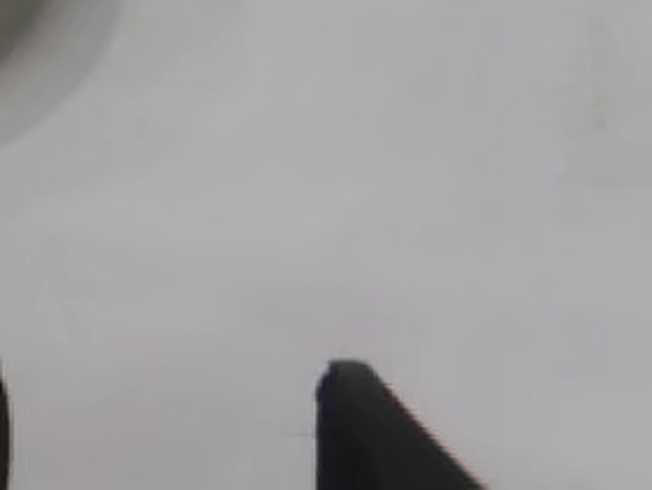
### If I'm looking through this camera, how far away is the surface at (650, 407)?
0.359 m

### camera to the surface at (590, 377) distance pls
0.363 m

### At what distance from the camera does the surface at (300, 98) appear?
0.416 m

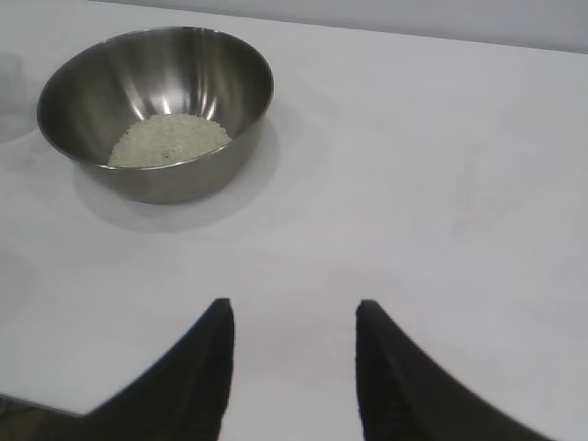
### If I'm looking through this camera, how far away is the container at (156, 111)?
0.472 m

### camera to the surface at (275, 392) distance pls
0.306 m

### At what distance from the camera does the surface at (77, 406) appear?
0.303 m

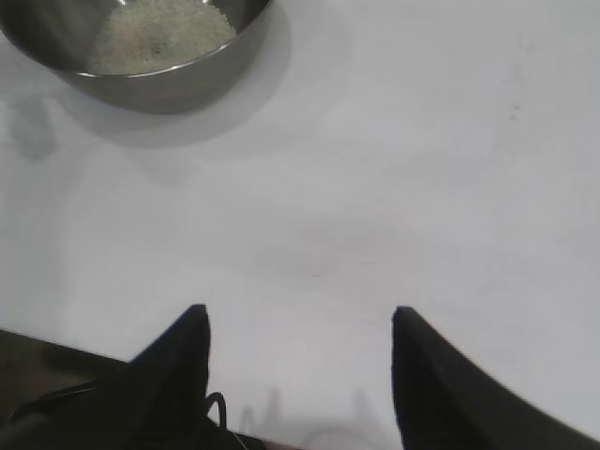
### If I'm looking through this camera, how far away is the surface at (363, 226)?
0.320 m

### camera to the rice container at (160, 84) distance pls
0.305 m

### At what distance from the camera does the surface at (35, 129) appear?
0.360 m

